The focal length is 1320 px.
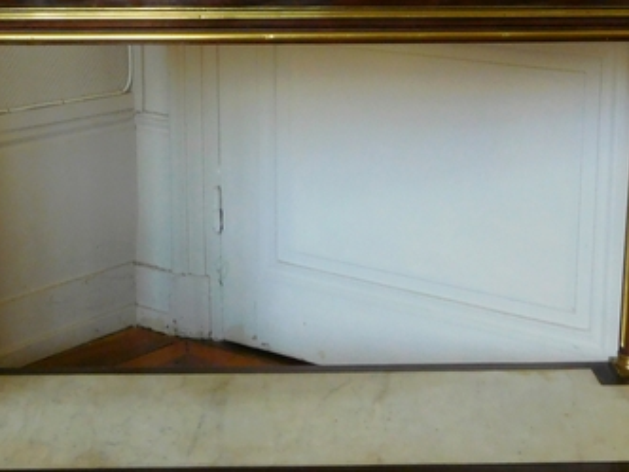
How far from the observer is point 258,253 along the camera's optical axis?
2.53 metres

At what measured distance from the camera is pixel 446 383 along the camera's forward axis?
198 centimetres

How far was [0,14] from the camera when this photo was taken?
58.9 inches

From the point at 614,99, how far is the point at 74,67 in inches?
40.2

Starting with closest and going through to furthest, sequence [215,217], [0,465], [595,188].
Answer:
[0,465]
[595,188]
[215,217]

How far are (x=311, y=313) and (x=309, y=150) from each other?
0.31 m

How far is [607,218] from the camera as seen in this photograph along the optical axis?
213cm

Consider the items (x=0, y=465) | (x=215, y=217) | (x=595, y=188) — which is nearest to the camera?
(x=0, y=465)

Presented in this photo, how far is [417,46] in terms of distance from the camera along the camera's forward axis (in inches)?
88.6

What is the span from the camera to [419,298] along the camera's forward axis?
2.36 m

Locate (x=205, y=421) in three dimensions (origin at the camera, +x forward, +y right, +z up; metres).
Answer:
(1.85, -0.15, -0.26)

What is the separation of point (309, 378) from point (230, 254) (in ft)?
2.03

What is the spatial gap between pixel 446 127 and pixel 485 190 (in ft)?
0.41

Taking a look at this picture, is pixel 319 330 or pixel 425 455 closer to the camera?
pixel 425 455

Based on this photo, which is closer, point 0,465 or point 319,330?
point 0,465

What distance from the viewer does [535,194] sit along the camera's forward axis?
2.20 m

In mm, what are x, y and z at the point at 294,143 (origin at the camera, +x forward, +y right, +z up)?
(2425, -37, 170)

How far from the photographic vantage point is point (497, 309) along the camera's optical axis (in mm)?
2284

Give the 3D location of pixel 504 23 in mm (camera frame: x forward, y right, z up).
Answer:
(1535, 220, 246)

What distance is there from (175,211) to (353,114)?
47 cm

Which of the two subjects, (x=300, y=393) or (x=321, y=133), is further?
(x=321, y=133)

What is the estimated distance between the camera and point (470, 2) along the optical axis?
5.00ft

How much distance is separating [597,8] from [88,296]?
4.53 ft
